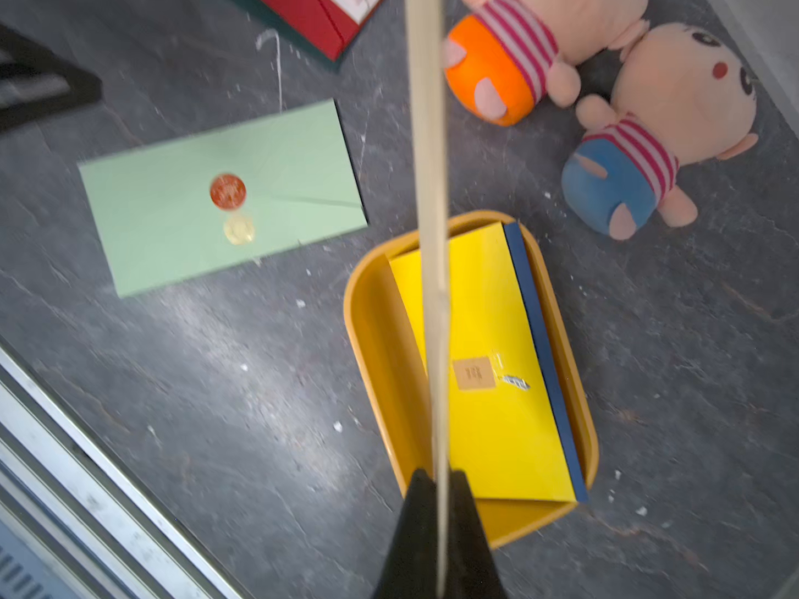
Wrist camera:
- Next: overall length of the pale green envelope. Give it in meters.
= 0.219
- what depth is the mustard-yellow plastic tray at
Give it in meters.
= 0.330
